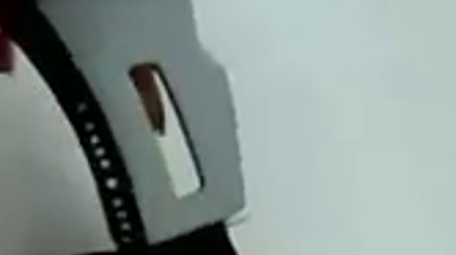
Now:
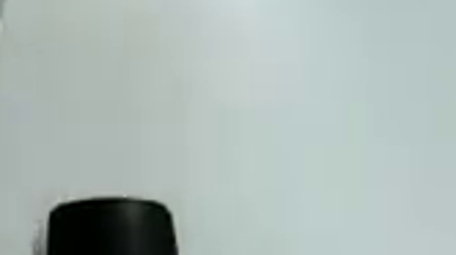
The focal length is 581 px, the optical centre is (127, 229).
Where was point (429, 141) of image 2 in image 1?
[413, 105]
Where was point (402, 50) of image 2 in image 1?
out of view
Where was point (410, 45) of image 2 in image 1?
out of view
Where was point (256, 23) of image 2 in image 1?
out of view
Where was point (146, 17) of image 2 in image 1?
out of view
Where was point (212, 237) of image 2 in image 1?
out of view
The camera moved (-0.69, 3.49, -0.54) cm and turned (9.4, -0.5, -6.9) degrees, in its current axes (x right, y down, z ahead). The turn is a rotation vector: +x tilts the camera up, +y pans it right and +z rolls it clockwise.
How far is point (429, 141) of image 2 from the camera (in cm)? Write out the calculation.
Same point in image 1: (413, 105)
Lens distortion: too large to triangulate
Estimated depth ~ 21.1 cm
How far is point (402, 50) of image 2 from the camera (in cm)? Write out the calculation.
Same point in image 1: out of view, so can't triangulate
Estimated depth ~ 25.1 cm
